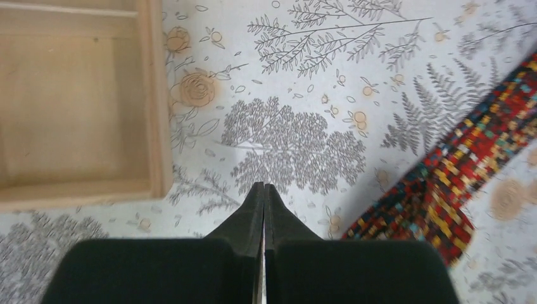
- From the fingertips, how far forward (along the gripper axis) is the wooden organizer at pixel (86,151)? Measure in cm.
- Estimated 4.8 centimetres.
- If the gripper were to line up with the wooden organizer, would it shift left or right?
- left
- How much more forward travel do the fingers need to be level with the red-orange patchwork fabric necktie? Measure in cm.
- Estimated 2.0 centimetres.
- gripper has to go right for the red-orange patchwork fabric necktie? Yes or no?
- yes
